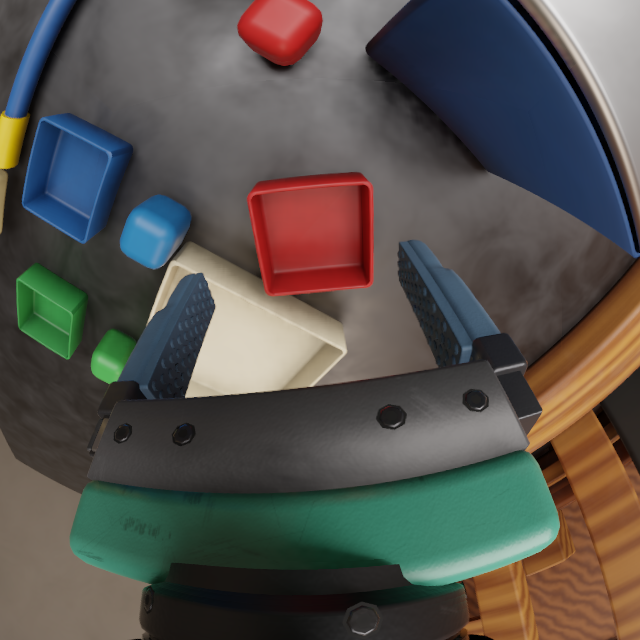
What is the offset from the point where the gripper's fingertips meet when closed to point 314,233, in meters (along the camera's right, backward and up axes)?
(0.004, -0.081, 0.040)

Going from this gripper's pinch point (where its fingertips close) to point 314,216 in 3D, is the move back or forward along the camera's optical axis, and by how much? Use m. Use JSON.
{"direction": "forward", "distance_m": 0.073}

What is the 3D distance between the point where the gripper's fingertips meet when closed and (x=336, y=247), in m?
0.095

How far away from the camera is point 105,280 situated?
0.700 ft

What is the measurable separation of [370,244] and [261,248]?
6.6cm

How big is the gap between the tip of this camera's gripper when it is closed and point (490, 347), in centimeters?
7.8

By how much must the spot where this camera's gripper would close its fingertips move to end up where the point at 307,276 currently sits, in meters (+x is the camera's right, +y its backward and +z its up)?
(-0.001, -0.090, 0.012)

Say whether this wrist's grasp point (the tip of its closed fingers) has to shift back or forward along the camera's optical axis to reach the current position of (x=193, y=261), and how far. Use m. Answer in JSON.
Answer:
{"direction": "forward", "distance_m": 0.066}

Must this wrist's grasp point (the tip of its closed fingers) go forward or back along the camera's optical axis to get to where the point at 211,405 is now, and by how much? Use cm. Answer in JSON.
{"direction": "back", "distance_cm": 6.8}

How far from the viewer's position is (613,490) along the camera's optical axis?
248 millimetres

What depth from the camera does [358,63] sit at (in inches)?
5.30

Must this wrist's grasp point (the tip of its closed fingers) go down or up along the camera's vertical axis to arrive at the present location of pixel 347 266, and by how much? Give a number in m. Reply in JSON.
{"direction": "up", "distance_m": 0.020}

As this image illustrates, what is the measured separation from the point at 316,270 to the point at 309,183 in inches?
2.79

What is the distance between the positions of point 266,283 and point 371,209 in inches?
3.11

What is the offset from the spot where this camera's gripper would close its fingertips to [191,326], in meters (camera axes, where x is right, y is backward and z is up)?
(-0.037, 0.019, -0.020)

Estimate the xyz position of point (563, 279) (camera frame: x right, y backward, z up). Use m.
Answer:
(0.237, -0.232, 0.039)

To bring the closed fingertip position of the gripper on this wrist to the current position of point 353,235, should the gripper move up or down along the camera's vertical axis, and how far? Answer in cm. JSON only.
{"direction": "up", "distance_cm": 3.9}

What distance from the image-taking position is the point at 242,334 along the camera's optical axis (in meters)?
0.251

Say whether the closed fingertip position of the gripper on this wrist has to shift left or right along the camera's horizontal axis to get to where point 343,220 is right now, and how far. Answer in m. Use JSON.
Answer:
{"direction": "right", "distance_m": 0.023}

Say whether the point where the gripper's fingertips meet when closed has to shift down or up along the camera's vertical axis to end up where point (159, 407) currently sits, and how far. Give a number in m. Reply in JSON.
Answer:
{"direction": "down", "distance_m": 0.035}
